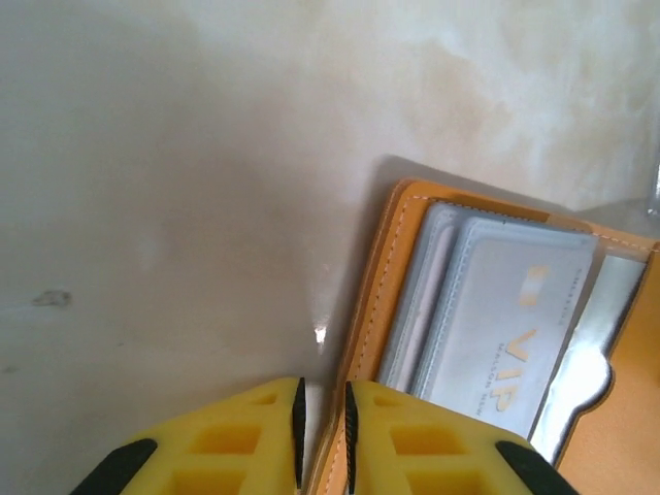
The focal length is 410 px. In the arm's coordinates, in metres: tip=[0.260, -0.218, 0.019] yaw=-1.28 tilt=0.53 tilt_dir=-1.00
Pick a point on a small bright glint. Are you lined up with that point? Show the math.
Small bright glint: at (321, 334)
Going straight down, the gripper lands at: (314, 384)
Error right in the image ≈ 0.002 m
Error up in the image ≈ 0.013 m
Image right, in the arm's axes = (cos(yaw), sin(yaw)) = (cos(-1.28), sin(-1.28)) = (0.287, -0.958)
Image up, in the arm's axes = (-sin(yaw), cos(yaw)) = (0.958, 0.287)
Move = error right × image right + error up × image up = 0.002 × (0.287, -0.958) + 0.013 × (0.958, 0.287) = (0.013, 0.002) m
New position = tip + move = (0.260, -0.218) + (0.013, 0.002) = (0.273, -0.216) m
Length of the move = √(0.013² + 0.002²) = 0.013 m
Lined up (within 0.02 m)? 0.013 < 0.02, so yes
